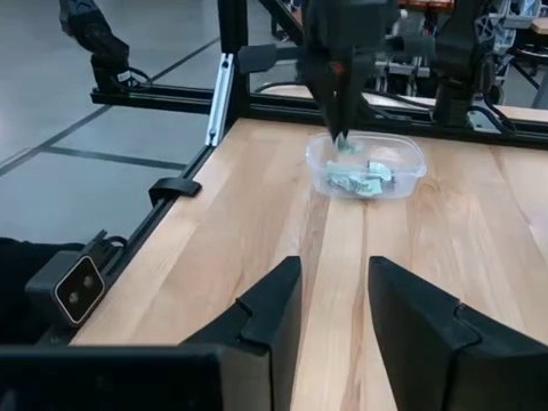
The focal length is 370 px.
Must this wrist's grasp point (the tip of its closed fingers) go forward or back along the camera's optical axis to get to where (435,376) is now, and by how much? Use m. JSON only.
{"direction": "back", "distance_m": 0.045}

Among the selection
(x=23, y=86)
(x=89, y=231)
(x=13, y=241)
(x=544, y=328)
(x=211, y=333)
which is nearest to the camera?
(x=211, y=333)

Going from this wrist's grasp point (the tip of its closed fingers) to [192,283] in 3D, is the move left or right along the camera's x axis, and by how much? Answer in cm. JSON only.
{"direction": "left", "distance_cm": 9.3}

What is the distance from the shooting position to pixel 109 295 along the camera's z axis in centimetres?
34.0

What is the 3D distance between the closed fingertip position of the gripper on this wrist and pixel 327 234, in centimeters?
29.8

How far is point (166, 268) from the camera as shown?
365mm

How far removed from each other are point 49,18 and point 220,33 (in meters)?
5.353

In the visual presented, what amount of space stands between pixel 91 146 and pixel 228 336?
2.423m

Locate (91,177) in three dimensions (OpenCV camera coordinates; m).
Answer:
(-0.931, -0.143, 1.950)

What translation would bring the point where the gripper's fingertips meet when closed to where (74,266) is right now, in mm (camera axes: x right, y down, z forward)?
(-174, 30, 191)

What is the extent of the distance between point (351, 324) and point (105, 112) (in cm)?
269.1

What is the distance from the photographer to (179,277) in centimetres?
35.6

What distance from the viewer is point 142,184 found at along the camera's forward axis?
1900 millimetres

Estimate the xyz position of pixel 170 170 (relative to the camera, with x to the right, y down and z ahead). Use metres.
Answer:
(-0.544, -0.184, 1.996)

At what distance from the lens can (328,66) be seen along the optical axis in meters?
0.324

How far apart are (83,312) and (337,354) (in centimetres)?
20.9

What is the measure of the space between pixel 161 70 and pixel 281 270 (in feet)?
10.753

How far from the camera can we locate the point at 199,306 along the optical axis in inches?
12.94

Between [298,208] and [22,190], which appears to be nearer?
[298,208]

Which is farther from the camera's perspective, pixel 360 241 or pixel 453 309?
pixel 360 241

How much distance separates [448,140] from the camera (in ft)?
1.903

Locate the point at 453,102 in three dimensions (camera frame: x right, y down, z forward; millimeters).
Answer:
(281, -161, 558)

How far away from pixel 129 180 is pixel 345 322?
5.954 ft

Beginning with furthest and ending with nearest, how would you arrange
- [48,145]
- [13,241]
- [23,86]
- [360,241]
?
[23,86], [48,145], [13,241], [360,241]

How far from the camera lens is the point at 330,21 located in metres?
0.286

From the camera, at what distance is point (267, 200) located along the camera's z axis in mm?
454

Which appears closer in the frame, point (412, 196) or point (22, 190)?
point (412, 196)
